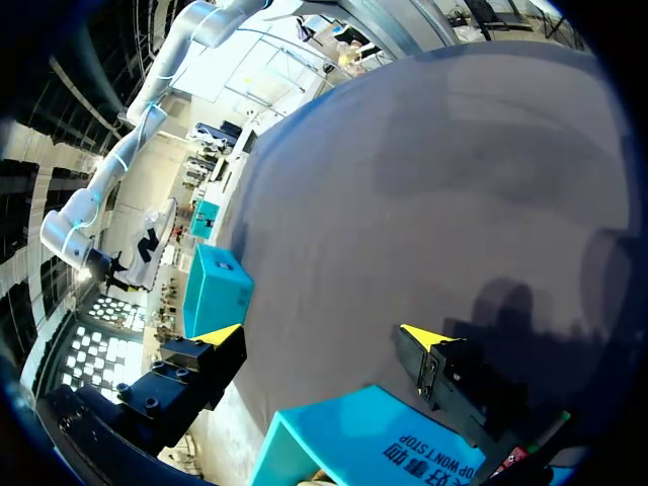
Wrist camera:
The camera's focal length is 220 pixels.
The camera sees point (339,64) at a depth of 183.8 cm.
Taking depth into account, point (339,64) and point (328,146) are 238.9 cm apart.
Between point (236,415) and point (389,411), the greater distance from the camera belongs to point (236,415).
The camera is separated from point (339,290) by 32.0 cm.
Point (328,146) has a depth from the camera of 46.1 cm.
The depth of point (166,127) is 428.3 cm.
